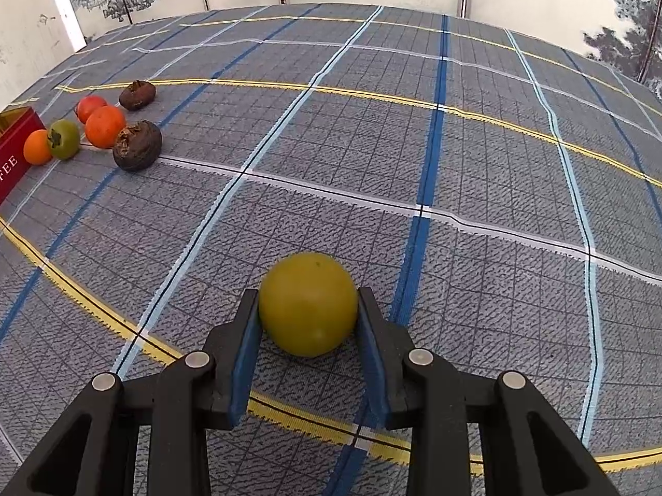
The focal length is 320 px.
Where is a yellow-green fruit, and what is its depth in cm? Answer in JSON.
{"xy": [307, 303], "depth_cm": 9.5}
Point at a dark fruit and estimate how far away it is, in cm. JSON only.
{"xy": [137, 146], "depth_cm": 19.4}
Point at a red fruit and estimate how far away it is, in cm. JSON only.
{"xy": [88, 104], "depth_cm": 25.5}
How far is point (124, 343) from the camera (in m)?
0.125
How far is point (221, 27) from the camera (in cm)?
42.8
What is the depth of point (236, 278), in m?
0.144
